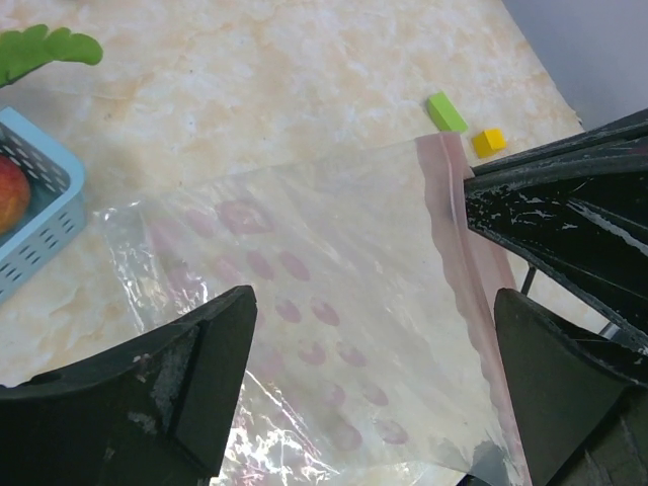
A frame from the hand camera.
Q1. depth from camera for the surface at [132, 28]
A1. about 16.6 in

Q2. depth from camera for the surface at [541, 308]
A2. about 4.5 in

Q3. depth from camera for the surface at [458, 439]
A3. about 15.8 in

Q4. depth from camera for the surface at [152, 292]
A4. about 14.3 in

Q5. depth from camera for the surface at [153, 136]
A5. about 15.7 in

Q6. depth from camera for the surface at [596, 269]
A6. about 4.7 in

